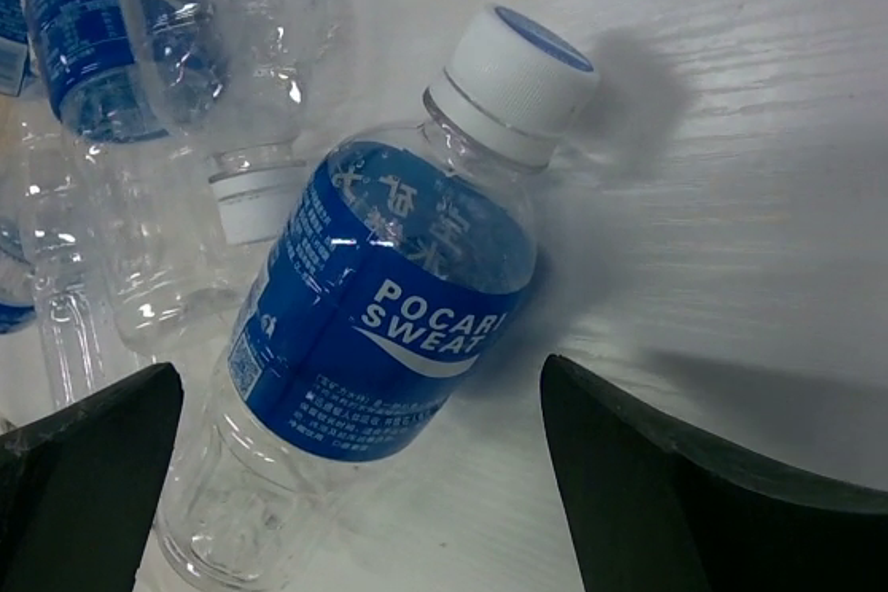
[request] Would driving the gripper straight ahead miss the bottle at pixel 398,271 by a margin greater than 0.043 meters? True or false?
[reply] false
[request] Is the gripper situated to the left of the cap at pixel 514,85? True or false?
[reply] true
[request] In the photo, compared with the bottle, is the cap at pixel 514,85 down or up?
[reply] up
